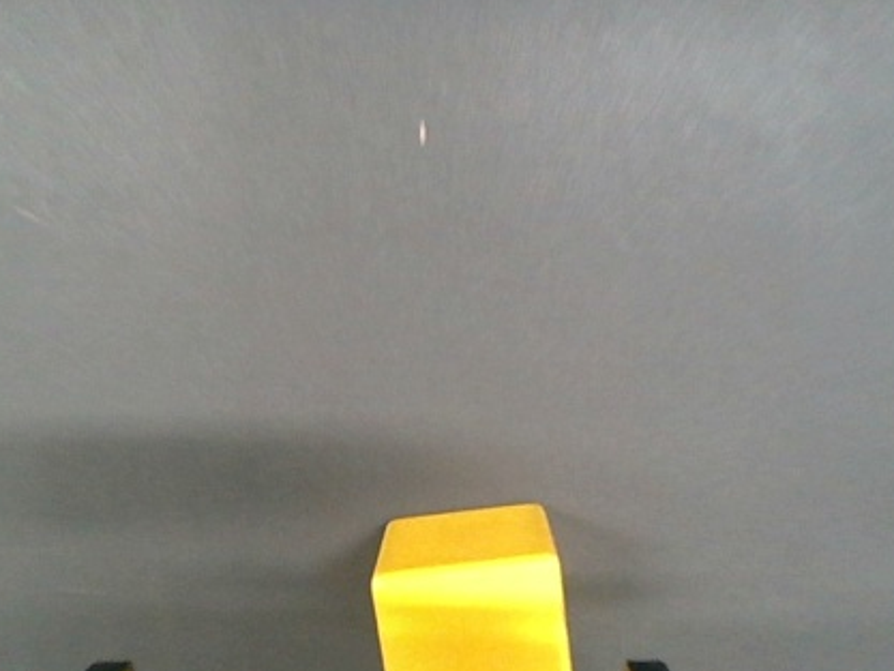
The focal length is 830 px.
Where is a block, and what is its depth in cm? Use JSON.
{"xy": [468, 622], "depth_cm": 21.1}
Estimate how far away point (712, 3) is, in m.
0.242
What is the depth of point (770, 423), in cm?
26.0
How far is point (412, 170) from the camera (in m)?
0.253
